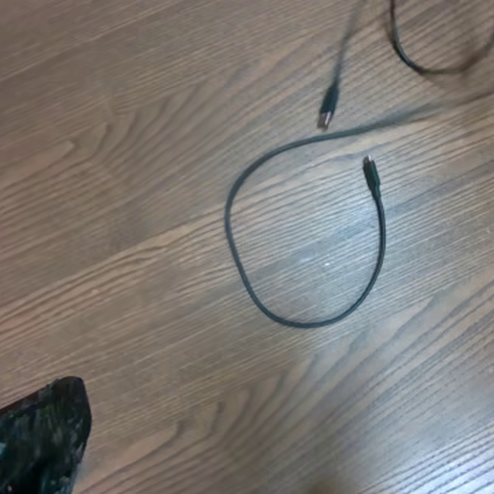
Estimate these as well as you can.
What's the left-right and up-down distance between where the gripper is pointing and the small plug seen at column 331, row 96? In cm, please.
2 cm right / 1 cm up
